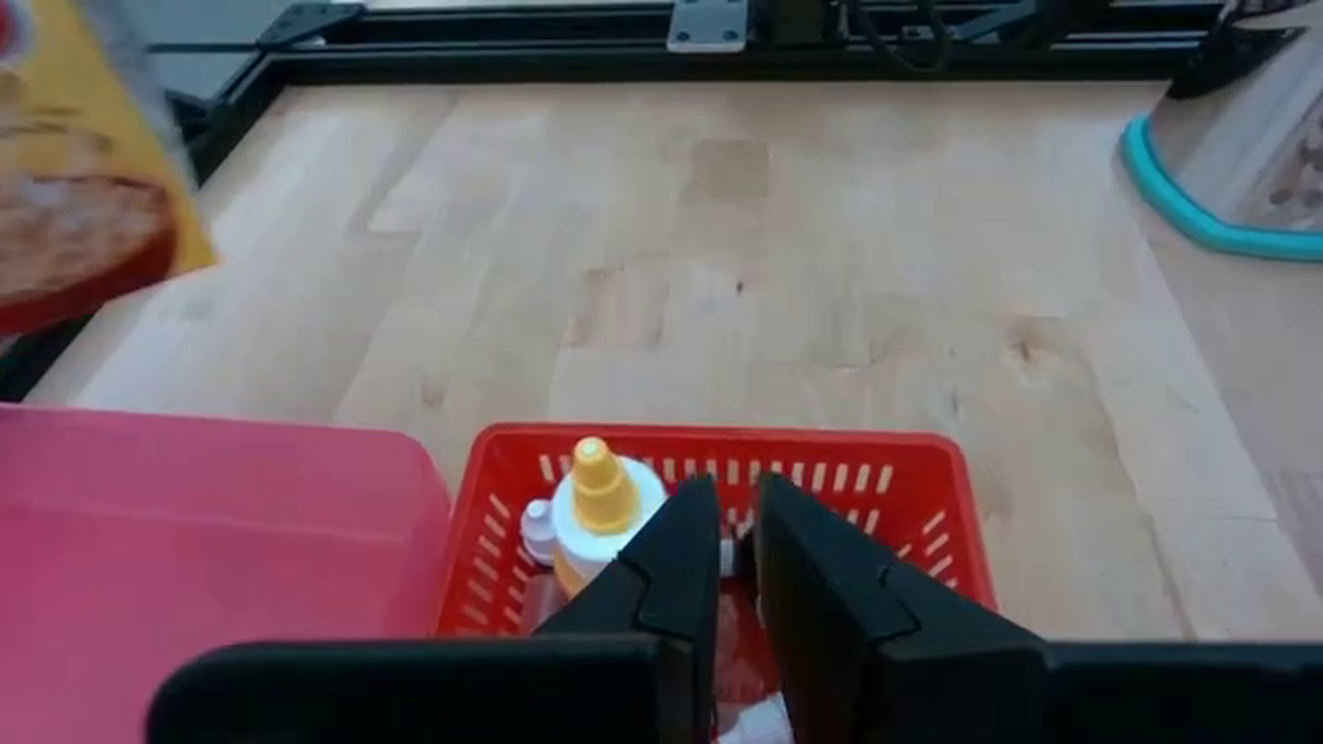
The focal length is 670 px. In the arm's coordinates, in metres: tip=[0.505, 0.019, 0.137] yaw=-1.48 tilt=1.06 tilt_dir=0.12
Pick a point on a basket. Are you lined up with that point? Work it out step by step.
Basket: pixel (912, 486)
Spot straight below the gripper: (725, 706)
Offset right in the image ~ 0.063 m
Offset up in the image ~ 0.056 m
Image right, in the arm's axes = (cos(yaw), sin(yaw)) = (cos(-1.48), sin(-1.48)) = (0.091, -0.996)
Image up, in the arm's axes = (-sin(yaw), cos(yaw)) = (0.996, 0.091)
Move = offset right * image right + offset up * image up = 0.063 * (0.091, -0.996) + 0.056 * (0.996, 0.091) = (0.062, -0.058) m
Target = tip + move = (0.505, 0.019) + (0.062, -0.058) = (0.567, -0.039) m
Length of the move = sqrt(0.062**2 + (-0.058)**2) = 0.085 m
Lined up (within 0.02 m)? 0.085 >= 0.02, so no
